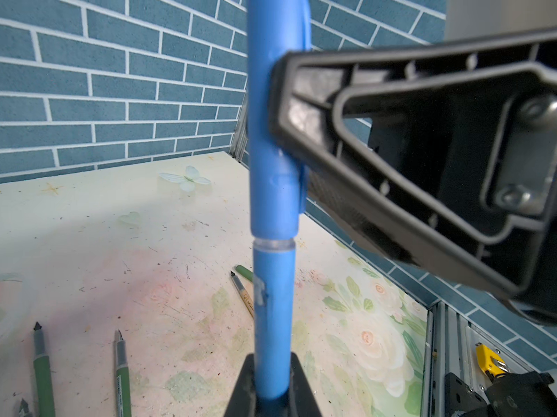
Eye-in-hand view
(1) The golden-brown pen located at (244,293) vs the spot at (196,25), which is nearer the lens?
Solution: The golden-brown pen located at (244,293)
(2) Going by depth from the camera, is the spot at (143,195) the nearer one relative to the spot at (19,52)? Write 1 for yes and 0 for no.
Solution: 0
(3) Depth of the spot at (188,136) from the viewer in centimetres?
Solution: About 61.0cm
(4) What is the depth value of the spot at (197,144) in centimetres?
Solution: About 64.8cm
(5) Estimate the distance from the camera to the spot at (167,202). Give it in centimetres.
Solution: About 46.7cm
